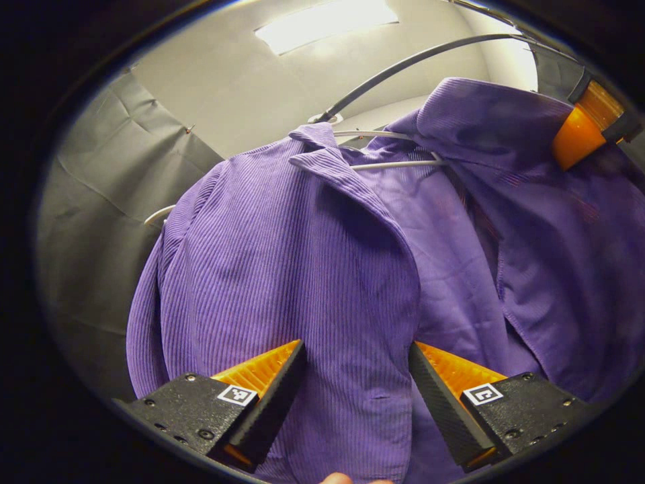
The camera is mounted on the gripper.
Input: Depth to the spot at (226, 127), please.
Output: about 1.81 meters
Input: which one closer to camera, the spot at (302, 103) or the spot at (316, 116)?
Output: the spot at (316, 116)
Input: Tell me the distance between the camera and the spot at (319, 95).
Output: about 1.70 meters
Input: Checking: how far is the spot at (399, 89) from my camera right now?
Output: about 1.63 meters
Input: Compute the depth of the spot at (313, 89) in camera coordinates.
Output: about 1.62 meters
